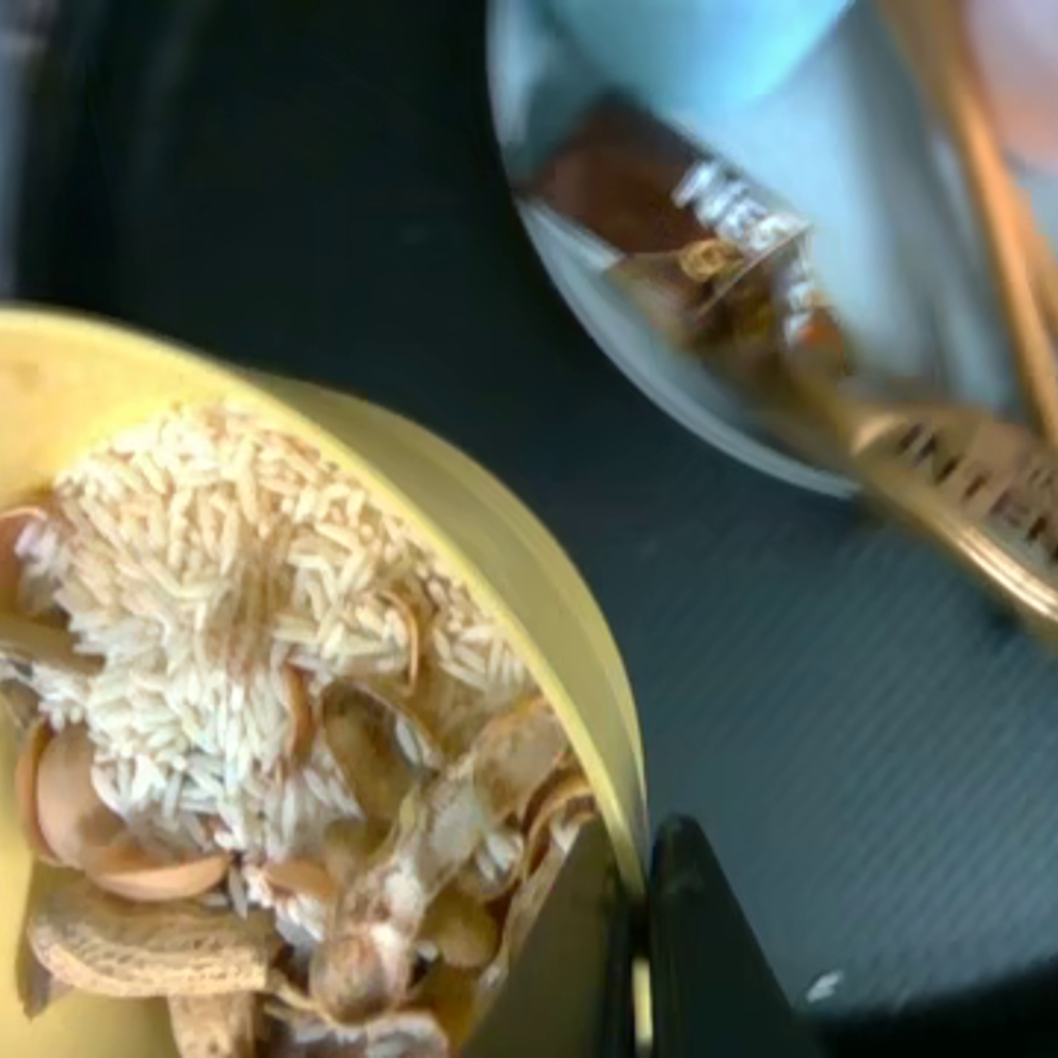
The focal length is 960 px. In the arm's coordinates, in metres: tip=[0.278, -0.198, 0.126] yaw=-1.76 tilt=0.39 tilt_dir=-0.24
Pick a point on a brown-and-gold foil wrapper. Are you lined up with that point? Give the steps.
Brown-and-gold foil wrapper: pixel (1000, 530)
Going straight down, the gripper lands at: (635, 635)
Gap right in the picture ≈ 0.067 m
Gap up in the picture ≈ 0.029 m
Picture right, in the arm's axes = (cos(yaw), sin(yaw)) = (cos(-1.76), sin(-1.76)) = (-0.188, -0.982)
Picture up, in the arm's axes = (-sin(yaw), cos(yaw)) = (0.982, -0.188)
Move = gap right × picture right + gap up × picture up = 0.067 × (-0.188, -0.982) + 0.029 × (0.982, -0.188) = (0.016, -0.071) m
Goal = tip + move = (0.278, -0.198) + (0.016, -0.071) = (0.294, -0.269) m
Length of the move = √(0.016² + (-0.071)²) = 0.073 m
Lined up (within 0.02 m)? 0.073 ≥ 0.02, so no
